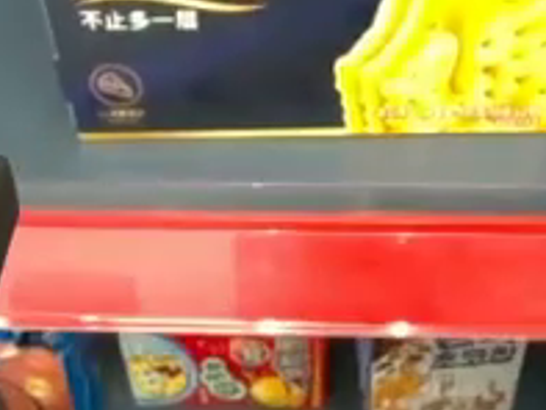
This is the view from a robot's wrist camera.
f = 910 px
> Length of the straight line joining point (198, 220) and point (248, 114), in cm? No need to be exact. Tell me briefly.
Looks like 4 cm.
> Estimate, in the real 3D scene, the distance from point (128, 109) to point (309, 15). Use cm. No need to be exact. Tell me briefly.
Approximately 7 cm.
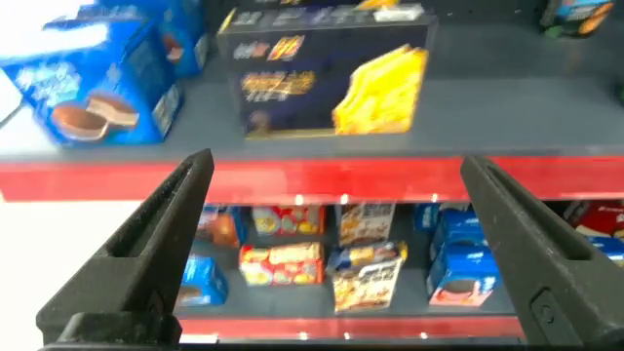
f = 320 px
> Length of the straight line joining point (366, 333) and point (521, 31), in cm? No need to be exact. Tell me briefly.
Looks like 54 cm.
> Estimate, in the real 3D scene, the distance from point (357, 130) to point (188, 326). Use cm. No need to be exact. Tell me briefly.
Approximately 50 cm.
